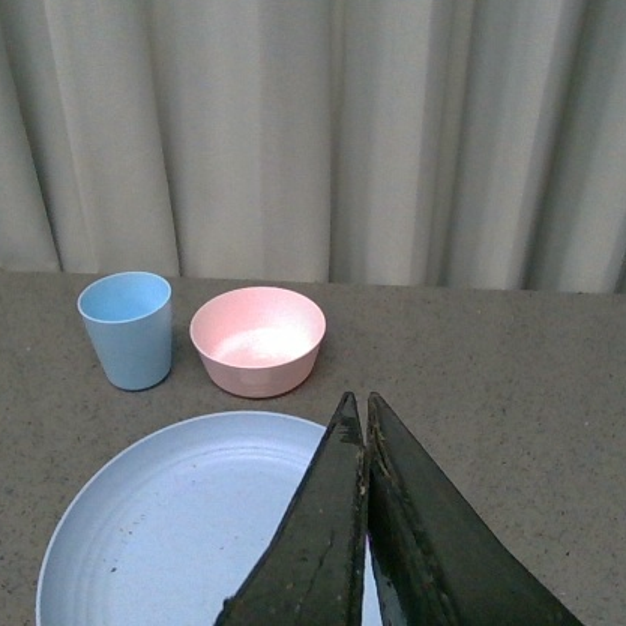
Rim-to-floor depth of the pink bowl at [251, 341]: 44 mm
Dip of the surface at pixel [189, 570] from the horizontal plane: 1 deg
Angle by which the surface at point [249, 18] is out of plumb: 2 deg
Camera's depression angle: 34 deg
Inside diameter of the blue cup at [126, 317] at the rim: 74 mm
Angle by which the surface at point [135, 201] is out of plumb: 5 deg
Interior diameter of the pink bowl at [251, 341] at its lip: 120 mm
